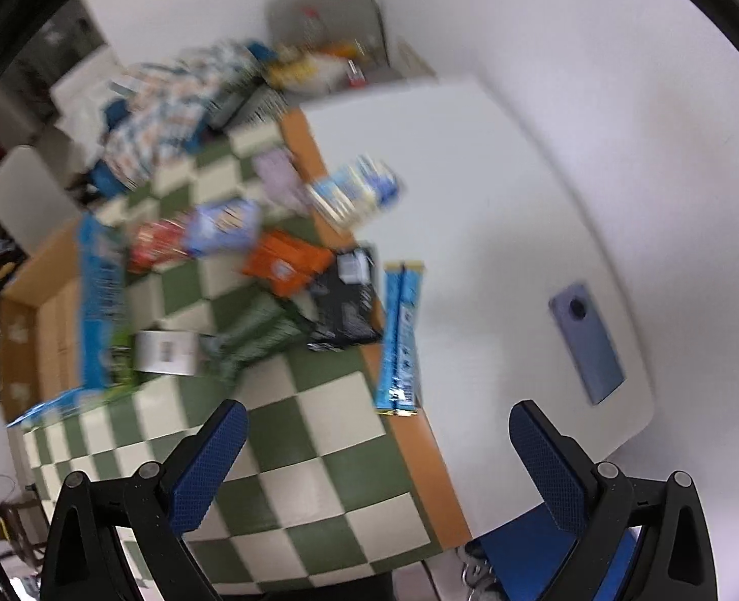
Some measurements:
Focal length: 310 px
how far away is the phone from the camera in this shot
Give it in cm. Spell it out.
thirty-four centimetres
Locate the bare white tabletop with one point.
(482, 197)
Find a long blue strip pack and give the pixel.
(400, 338)
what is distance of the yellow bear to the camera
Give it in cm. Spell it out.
not in this picture
